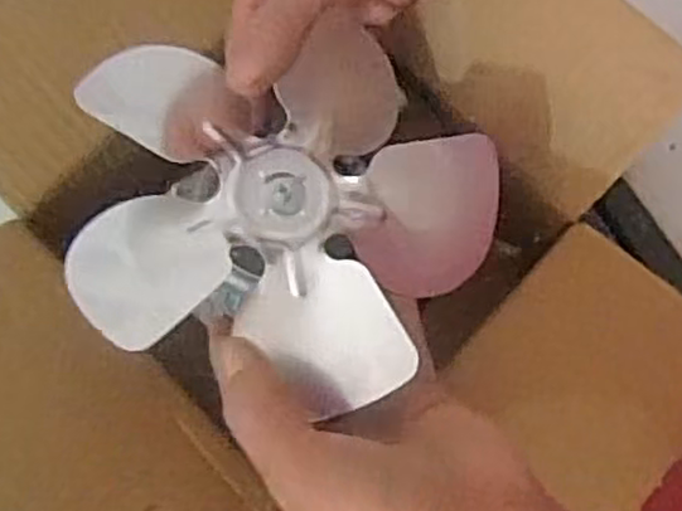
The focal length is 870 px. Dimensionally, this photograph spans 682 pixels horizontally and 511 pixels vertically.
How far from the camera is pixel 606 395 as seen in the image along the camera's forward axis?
403 mm

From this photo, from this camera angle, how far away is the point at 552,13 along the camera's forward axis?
415 mm

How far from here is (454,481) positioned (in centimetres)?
30.8

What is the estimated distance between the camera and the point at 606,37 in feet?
1.34

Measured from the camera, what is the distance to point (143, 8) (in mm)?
450

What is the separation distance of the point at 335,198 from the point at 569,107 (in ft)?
0.43

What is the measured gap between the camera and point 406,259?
1.285 ft

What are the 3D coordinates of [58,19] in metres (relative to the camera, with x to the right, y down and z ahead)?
(-0.143, -0.120, 0.434)

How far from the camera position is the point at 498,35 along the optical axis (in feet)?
1.41

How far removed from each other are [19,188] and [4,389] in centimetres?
10.4

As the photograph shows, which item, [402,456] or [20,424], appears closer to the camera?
[402,456]

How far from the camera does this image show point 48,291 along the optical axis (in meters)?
0.41

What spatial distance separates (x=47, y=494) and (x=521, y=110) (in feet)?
0.94

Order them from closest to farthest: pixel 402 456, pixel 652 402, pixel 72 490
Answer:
pixel 402 456 < pixel 72 490 < pixel 652 402

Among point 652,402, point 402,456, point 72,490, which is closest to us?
point 402,456

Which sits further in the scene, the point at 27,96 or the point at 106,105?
the point at 27,96

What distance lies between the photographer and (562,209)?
1.447 feet

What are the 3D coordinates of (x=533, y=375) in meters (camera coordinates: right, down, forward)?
(0.090, 0.056, 0.407)

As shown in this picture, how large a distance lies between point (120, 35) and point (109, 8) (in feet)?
0.05

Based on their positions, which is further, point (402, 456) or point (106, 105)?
point (106, 105)

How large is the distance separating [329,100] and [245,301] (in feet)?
0.51

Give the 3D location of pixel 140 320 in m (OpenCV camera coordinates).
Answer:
(-0.079, 0.025, 0.340)

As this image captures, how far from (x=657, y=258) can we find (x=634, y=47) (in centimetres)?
17.8
